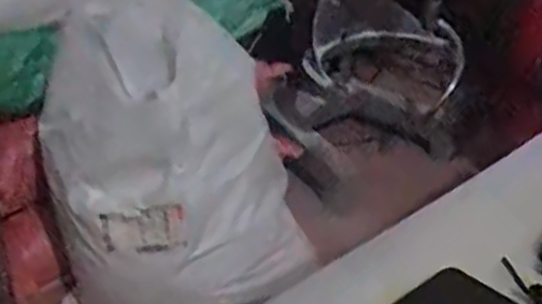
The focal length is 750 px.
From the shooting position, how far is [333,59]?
158.4cm

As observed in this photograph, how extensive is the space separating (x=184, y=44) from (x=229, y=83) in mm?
93

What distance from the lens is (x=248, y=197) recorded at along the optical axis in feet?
3.567

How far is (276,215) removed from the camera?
1188mm

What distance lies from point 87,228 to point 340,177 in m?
0.614

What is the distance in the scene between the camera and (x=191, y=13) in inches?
46.56

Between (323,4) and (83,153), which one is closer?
(83,153)

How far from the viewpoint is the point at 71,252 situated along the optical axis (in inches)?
43.72

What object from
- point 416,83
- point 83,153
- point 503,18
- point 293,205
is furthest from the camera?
point 416,83

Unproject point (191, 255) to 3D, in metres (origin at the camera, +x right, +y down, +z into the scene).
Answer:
(-0.110, 0.144, 1.050)

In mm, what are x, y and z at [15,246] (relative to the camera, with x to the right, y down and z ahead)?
(-380, 141, 1128)

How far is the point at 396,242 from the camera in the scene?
54.9cm

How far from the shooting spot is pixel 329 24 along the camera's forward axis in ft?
5.038

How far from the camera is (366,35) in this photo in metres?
1.610

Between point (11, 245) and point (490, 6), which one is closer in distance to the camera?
point (11, 245)

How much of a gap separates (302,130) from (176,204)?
65.8 cm

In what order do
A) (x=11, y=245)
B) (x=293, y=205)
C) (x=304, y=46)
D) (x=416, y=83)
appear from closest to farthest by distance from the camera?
(x=11, y=245)
(x=293, y=205)
(x=304, y=46)
(x=416, y=83)

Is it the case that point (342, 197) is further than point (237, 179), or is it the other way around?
point (342, 197)

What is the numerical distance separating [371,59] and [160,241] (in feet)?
2.644

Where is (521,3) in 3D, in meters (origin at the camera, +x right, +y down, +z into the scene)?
(0.546, -0.324, 1.614)

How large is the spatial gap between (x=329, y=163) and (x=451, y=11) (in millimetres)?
407

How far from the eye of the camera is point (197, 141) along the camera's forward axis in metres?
1.020

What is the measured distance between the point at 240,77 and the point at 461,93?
0.693 m
